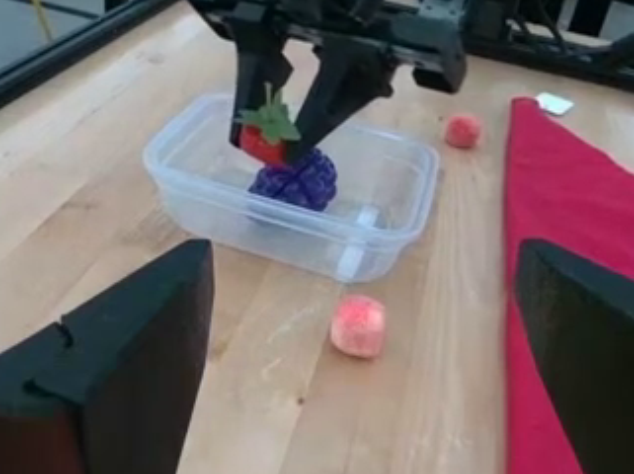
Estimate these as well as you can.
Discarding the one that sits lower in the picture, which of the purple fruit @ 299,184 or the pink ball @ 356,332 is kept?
The purple fruit
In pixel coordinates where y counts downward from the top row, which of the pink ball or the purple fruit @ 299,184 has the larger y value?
The pink ball
